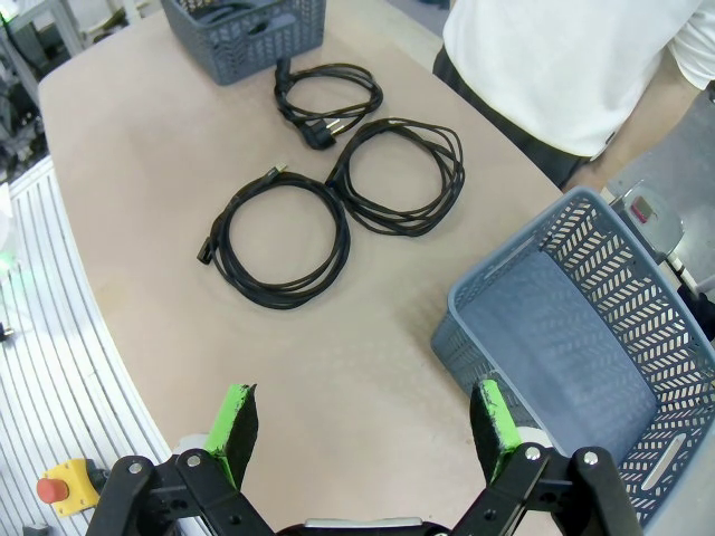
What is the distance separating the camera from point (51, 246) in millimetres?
599

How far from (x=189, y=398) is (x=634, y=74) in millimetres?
669

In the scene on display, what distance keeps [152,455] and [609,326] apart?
0.65m

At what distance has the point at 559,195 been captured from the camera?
524 millimetres

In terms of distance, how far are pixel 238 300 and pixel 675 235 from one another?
65.5cm

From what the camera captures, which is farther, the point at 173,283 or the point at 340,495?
the point at 173,283

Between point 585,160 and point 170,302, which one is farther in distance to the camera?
point 585,160

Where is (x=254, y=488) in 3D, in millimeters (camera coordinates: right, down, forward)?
(-107, 217, 366)

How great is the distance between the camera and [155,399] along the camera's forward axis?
393mm

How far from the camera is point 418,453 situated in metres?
0.39

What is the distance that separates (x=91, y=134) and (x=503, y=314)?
26.48 inches

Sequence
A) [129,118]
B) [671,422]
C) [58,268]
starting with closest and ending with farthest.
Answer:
[671,422] → [129,118] → [58,268]

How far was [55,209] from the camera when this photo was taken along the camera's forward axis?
0.63 m

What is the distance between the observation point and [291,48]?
0.58 metres

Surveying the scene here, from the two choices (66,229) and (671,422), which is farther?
(66,229)

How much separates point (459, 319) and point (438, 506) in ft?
0.69

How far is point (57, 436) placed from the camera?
480 mm

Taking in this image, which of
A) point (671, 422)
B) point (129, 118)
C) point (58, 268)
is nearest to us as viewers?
point (671, 422)

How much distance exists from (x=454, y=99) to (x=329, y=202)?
0.28m

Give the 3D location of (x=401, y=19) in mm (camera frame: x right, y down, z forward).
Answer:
(259, -1542, 2064)

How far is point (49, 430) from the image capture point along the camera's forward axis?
482 mm

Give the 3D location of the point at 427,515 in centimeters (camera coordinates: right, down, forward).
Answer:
(7.1, 24.5, 36.2)

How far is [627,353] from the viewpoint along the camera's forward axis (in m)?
0.43
